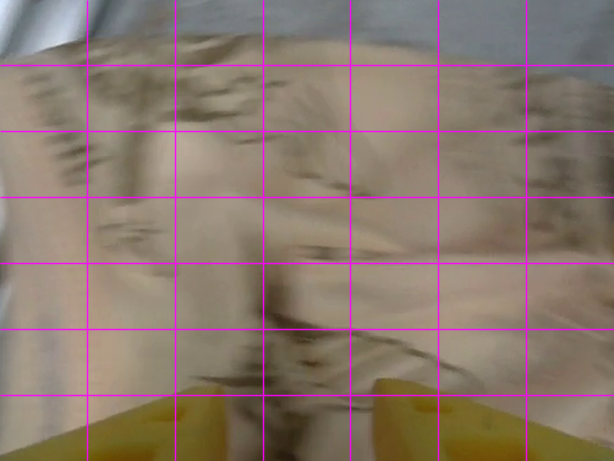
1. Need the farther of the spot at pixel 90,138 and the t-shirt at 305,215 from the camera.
The t-shirt at 305,215.
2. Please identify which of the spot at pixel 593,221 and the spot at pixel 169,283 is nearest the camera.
The spot at pixel 169,283.
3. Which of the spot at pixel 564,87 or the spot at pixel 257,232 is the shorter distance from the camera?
The spot at pixel 257,232.
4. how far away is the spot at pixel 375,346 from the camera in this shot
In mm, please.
180 millimeters.
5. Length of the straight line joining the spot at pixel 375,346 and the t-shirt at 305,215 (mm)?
48 millimeters.
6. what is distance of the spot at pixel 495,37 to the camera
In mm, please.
224 millimeters.
